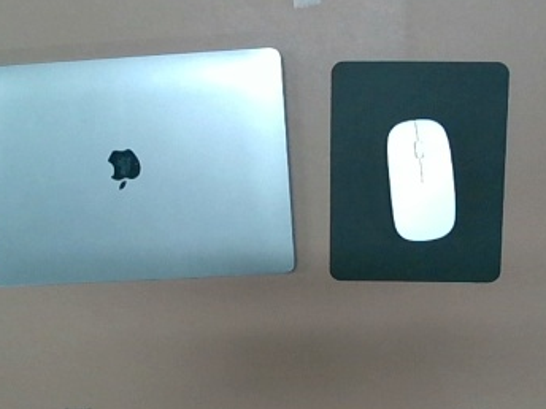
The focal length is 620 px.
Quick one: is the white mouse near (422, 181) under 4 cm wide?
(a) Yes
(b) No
b

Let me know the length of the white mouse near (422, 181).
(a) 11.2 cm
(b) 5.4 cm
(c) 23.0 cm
a

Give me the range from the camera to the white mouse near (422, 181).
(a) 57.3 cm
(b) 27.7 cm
a

